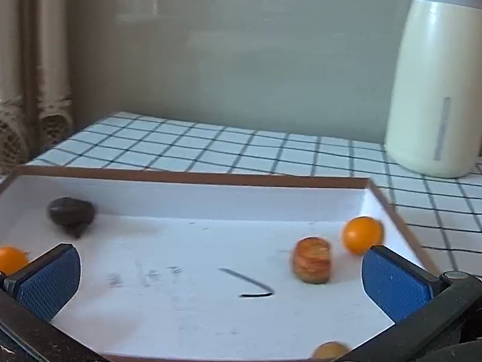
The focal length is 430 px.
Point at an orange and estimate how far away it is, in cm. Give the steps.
Pixel: (361, 231)
Edge pixels: (343, 243), (382, 224)
Apparent size = sqrt((382 - 343)^2 + (243 - 224)^2) = 43 px
Physical size: about 3.6 cm
Distance from the camera = focal length * physical size / apparent size = 430 * 3.6 / 43 = 36.0 cm
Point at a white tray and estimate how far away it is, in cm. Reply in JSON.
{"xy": [157, 294], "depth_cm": 29.3}
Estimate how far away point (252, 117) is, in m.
0.69
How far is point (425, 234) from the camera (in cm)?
38.1
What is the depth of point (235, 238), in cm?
36.6
